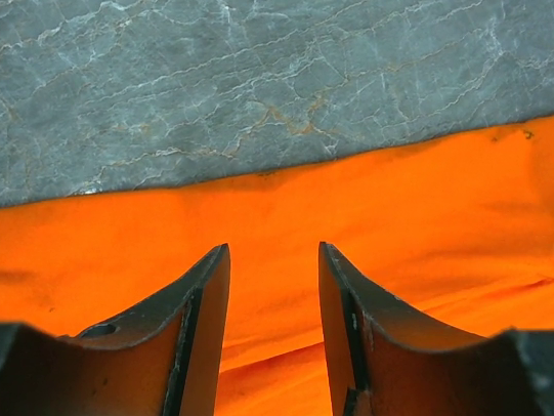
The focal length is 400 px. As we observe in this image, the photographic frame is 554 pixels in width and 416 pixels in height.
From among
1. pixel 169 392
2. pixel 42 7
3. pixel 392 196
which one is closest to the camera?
pixel 169 392

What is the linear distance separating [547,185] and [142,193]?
0.898 ft

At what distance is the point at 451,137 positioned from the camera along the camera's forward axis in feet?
0.874

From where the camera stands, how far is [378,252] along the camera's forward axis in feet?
0.863

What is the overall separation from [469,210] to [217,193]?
0.172 m

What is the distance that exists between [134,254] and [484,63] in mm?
262

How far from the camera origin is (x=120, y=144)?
0.222 metres

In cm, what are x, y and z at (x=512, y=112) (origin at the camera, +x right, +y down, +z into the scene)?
(16.9, -6.9, 28.5)

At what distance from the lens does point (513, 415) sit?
3.3 cm

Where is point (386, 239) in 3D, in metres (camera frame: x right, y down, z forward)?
(0.072, 0.020, 0.264)

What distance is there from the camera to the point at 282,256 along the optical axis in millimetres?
246

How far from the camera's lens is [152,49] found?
8.67 inches

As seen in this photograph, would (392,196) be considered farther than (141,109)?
Yes

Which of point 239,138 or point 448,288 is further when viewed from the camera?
point 448,288

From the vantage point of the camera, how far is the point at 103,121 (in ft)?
0.716

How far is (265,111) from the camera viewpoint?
0.240 meters
